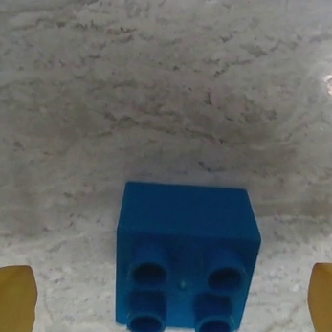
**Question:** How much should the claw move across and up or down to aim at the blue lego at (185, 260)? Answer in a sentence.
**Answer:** Getting the TCP in line with the blue lego at (185, 260) takes 0.1 in to the right and 0.5 in up.

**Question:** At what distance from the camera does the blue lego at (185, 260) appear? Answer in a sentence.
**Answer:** Looking through the camera, the blue lego at (185, 260) is about 3.3 in away.

